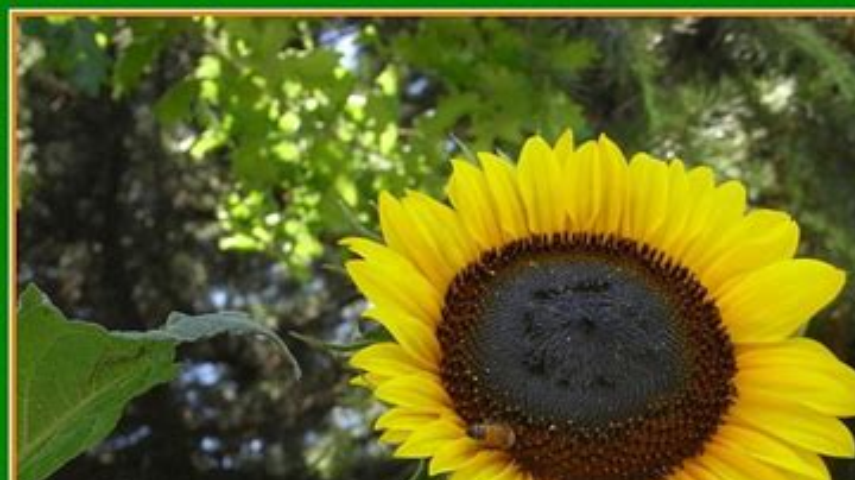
**If I'm looking through this camera, how far away is pixel (744, 438)?**
76 cm

**From this vantage point, how far off is the brown disc florets?**
76 cm

**I'd like the distance from the camera to the sunflower.**
76 cm

**depth from camera for pixel (22, 393)**
72 cm

**Q: distance between pixel (131, 364) and the brown disc florets located at (587, 360)?**
13 cm

**Check whether the distance from the camera to pixel (495, 388) is below 30 cm.**
Nope

**Tell me the distance between the camera and pixel (131, 364).**
72 cm

